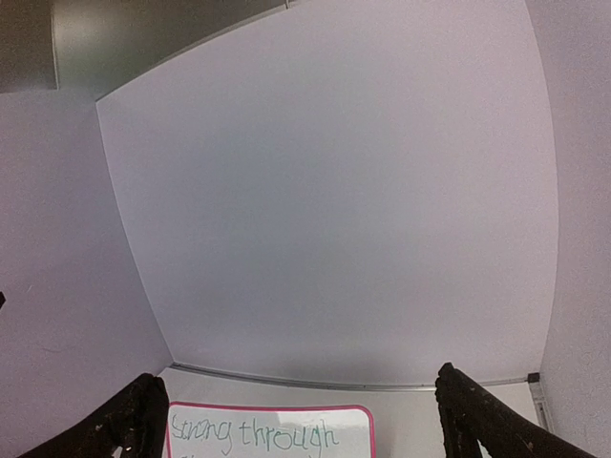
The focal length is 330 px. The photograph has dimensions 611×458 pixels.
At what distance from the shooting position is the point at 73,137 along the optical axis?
78.9 cm

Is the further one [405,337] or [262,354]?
[262,354]

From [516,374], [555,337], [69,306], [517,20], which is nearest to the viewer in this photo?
[517,20]

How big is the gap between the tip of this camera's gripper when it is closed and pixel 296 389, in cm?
82.3

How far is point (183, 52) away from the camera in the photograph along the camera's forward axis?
0.68 metres

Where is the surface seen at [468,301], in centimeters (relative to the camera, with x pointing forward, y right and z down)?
(62.9, 36.2, 15.4)

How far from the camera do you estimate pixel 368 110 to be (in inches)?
22.98

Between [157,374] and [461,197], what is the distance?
105.9 cm

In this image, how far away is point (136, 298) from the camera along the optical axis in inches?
38.86

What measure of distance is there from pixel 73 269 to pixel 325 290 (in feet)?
2.29

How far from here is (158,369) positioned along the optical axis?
1.02 metres

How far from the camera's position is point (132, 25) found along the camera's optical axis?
2.308ft

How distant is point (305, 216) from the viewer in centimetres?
71.0

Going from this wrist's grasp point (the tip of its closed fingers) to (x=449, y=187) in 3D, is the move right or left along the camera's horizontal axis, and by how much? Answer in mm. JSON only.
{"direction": "right", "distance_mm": 281}

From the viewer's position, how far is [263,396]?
32.29 inches

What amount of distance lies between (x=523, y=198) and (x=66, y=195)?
1.11 m

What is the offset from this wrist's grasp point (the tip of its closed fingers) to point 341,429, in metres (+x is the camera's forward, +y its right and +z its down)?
(0.327, 0.060, 0.243)

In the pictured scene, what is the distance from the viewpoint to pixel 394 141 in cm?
58.6

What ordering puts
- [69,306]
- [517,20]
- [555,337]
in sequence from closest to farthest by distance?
[517,20] → [555,337] → [69,306]

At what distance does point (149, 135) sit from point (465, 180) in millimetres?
772

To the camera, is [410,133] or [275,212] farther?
[275,212]

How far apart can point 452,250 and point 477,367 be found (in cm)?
32.1

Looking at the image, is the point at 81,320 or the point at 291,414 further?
the point at 81,320

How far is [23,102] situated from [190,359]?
38.05 inches

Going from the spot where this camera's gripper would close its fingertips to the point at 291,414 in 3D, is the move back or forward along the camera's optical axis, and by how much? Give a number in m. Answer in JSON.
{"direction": "forward", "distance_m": 0.341}

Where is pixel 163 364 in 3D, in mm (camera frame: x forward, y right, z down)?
(1053, -487, 484)

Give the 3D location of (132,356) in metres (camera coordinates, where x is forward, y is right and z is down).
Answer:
(0.927, -0.543, 0.413)
